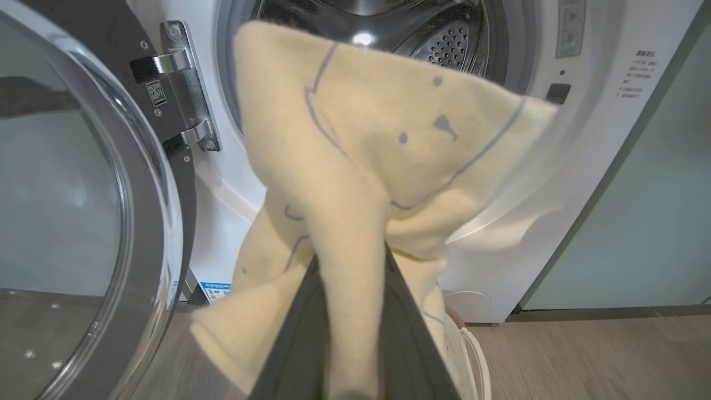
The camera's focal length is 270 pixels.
how much behind the spot at 261,85 is the spot at 521,300
Looks like 0.432 m.
What depth does the camera see the spot at 649,274 at?
0.456 m.
Hey, which is nearer the camera, the spot at 214,110 or the spot at 165,98?
The spot at 165,98.
